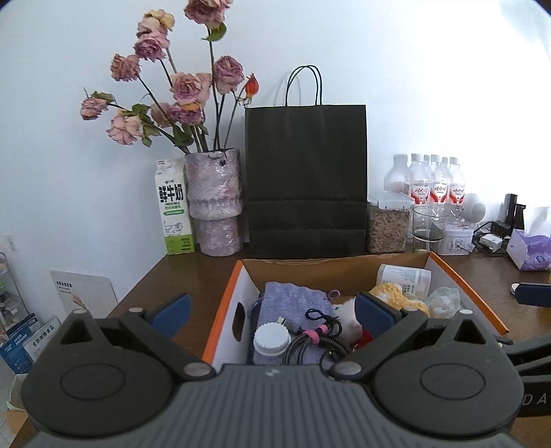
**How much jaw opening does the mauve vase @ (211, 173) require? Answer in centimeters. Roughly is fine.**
12cm.

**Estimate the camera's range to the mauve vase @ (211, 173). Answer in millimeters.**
517mm.

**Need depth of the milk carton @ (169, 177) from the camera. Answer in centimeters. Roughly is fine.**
56cm.

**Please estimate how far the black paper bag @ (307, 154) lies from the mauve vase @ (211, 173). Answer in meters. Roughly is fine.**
0.20m.

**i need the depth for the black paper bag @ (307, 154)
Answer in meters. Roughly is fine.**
0.50m.

